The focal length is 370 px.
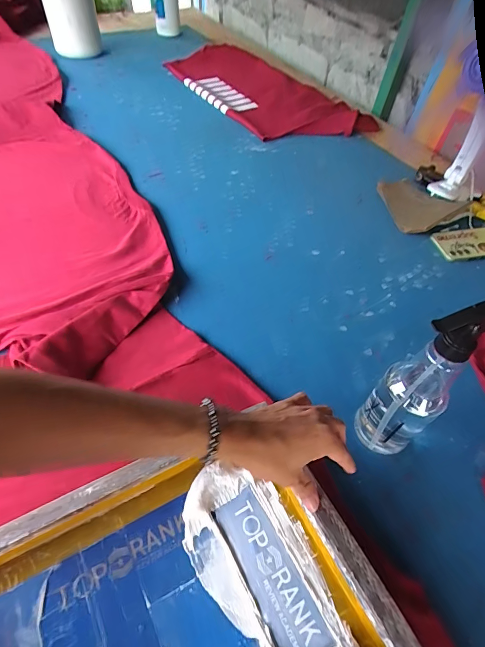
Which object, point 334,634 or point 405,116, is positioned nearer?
point 334,634

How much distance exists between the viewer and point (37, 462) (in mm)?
256

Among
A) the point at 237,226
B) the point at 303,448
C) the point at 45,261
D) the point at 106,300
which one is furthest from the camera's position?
the point at 237,226

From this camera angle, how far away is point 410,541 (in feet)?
1.315

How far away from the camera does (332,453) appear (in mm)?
348

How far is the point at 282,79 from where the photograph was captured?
120.8 cm

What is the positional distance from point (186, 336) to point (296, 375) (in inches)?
6.68

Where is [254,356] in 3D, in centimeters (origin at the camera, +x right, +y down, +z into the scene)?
(1.7, 4.9, 53.9)

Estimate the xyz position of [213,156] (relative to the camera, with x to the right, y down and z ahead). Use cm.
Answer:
(-6.7, -38.9, 85.9)

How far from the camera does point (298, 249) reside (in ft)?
2.263

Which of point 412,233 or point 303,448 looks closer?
point 303,448

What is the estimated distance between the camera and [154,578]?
35.7 centimetres

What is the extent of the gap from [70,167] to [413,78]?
1026 mm

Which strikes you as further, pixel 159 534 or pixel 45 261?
pixel 45 261

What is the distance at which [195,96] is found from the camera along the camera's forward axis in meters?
1.065

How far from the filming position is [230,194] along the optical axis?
784 millimetres

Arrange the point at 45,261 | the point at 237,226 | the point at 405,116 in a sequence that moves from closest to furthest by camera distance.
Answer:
1. the point at 45,261
2. the point at 237,226
3. the point at 405,116

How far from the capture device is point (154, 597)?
0.347m

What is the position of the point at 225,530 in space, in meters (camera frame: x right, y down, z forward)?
(-0.018, 0.218, 0.387)

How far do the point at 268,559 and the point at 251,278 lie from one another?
418 millimetres

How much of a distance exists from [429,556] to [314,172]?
2.466 ft

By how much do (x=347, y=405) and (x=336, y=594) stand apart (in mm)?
219

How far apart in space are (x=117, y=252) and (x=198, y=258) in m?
0.141
